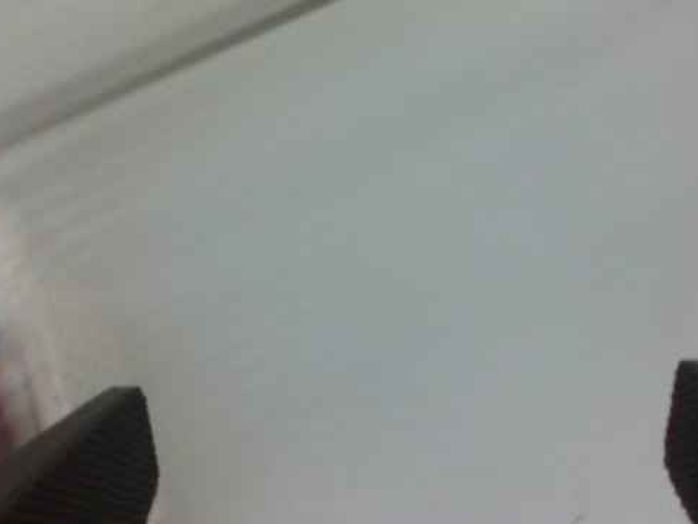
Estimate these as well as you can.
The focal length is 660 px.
Query: From the camera's point of view, is pixel <375, 160> or pixel <572, 463> farther away?
Result: Pixel <375, 160>
Query: From the camera's point of view, is pixel <522, 351> or pixel <262, 169> farther away?
Result: Pixel <262, 169>
Query: How far is pixel <288, 169> from where the picture was taken, in mm?
Result: 476 millimeters
